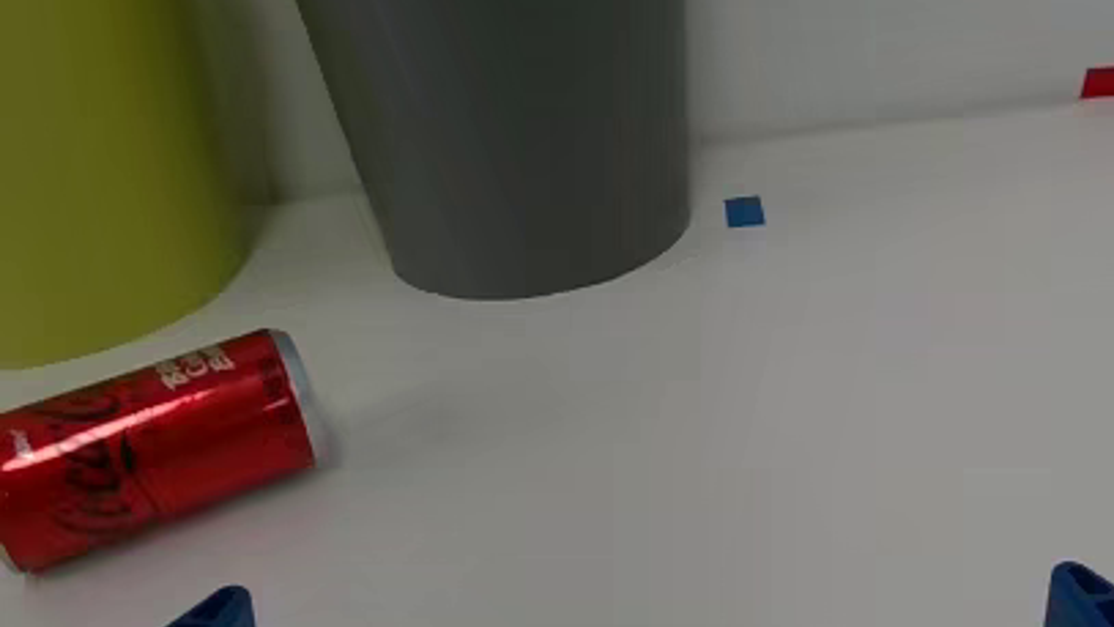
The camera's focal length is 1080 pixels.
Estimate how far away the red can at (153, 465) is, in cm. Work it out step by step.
Physical span ≈ 5.1 cm
Edges: (123, 376), (171, 519)
Apparent span = √((171 − 123)² + (519 − 376)²) = 151 px
Distance = focal length × physical span / apparent span = 1080 × 5.1 / 151 = 36.5 cm
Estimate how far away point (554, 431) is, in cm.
39.7
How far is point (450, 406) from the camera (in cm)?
41.9
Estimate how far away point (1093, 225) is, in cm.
49.8
